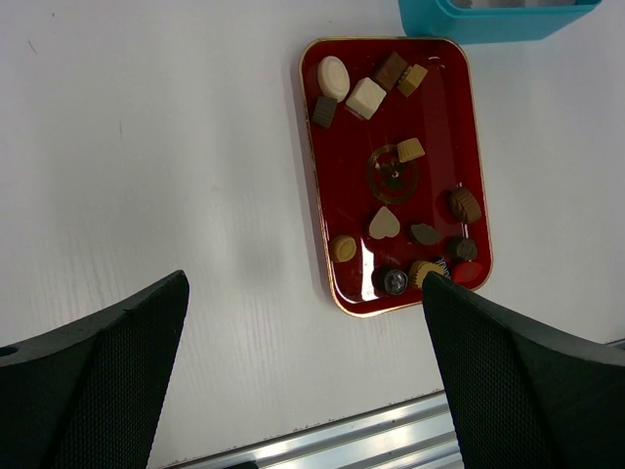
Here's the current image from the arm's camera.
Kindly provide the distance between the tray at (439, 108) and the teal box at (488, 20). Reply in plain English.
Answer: Roughly 8.2 cm in a straight line.
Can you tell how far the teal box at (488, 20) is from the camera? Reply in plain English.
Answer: About 33.1 cm.
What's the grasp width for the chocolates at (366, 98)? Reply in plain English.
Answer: 2.6 cm wide.
